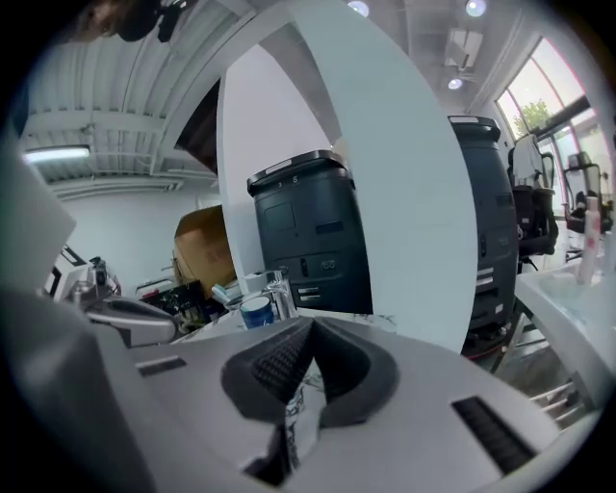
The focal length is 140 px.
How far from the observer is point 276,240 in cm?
68.5

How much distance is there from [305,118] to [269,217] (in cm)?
238.8

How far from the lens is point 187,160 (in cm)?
191.4

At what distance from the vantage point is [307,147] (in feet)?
6.146

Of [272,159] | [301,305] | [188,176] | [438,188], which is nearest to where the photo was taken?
[438,188]

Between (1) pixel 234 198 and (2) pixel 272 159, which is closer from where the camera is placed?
(1) pixel 234 198

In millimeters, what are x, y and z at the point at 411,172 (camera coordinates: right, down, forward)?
(167, -123, 203)

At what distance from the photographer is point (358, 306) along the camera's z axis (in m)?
0.622

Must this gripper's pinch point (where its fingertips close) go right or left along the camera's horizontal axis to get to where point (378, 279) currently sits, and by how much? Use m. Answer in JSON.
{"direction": "right", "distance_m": 0.135}

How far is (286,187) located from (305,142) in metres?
1.708

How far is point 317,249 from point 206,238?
0.817m

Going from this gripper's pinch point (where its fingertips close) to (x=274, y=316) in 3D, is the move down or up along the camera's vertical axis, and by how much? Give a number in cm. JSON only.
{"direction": "down", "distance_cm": 12.2}

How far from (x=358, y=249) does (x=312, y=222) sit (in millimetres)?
229

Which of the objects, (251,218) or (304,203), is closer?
(304,203)

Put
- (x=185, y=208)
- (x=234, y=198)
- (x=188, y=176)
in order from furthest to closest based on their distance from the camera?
(x=185, y=208) > (x=188, y=176) > (x=234, y=198)

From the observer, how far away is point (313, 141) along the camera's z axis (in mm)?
2097

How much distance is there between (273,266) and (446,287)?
0.677 m

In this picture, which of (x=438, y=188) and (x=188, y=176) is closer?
(x=438, y=188)

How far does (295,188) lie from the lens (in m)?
0.620

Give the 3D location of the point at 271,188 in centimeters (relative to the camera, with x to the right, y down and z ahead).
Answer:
(-19.7, -27.4, 65.6)

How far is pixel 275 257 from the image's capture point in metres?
0.704

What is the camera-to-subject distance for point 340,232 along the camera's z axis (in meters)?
0.600

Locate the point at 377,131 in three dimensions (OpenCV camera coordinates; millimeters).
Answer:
(118, -208, 212)

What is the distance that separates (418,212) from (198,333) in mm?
556

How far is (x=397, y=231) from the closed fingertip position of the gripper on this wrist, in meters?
0.215

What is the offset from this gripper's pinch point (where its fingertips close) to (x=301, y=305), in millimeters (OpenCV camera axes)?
(-48, 246, 580)

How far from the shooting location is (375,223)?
0.249 meters
